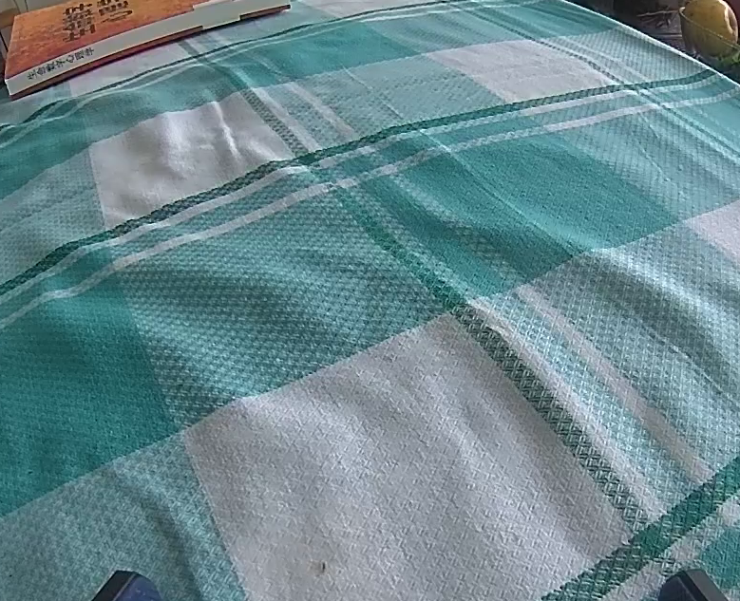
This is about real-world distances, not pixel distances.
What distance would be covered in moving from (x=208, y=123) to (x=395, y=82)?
89 mm

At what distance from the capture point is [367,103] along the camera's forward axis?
25.2 cm

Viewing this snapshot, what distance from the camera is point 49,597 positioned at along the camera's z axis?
4.04 inches

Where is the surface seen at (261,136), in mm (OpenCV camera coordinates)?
(-45, -69, 235)

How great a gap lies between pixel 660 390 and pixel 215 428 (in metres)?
0.111

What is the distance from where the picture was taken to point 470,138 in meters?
0.226

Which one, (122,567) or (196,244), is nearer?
(122,567)

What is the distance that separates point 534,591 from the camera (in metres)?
0.100

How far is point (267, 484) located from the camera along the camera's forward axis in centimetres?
12.2

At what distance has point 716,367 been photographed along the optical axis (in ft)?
0.453

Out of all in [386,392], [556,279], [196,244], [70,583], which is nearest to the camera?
[70,583]

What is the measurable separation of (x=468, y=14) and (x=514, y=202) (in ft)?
0.769

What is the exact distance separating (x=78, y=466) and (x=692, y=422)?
5.99 inches

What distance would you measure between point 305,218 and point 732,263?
5.66 inches

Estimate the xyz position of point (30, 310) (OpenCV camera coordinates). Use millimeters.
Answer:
(-111, -1, 170)

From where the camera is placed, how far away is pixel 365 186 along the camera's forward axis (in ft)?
0.666

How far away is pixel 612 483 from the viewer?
11.6 cm

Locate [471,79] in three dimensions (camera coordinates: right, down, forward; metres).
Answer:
(0.048, -0.110, 0.271)

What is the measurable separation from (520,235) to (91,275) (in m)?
0.139

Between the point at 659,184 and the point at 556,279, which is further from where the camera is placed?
the point at 659,184

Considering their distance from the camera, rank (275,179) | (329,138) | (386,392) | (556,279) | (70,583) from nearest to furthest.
(70,583) → (386,392) → (556,279) → (275,179) → (329,138)

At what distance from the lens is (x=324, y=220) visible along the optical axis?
0.190 m

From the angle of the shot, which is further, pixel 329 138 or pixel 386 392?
pixel 329 138
